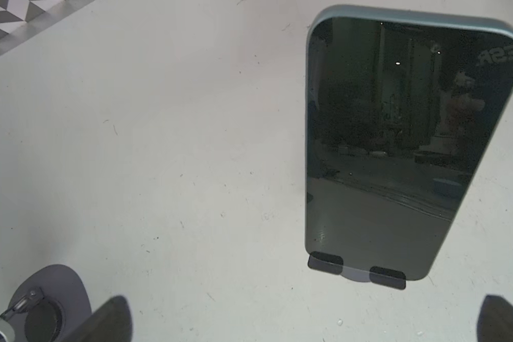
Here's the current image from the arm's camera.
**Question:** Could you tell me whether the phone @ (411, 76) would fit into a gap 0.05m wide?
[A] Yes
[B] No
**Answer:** [B]

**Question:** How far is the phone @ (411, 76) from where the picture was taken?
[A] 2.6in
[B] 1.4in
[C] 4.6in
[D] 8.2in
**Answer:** [C]

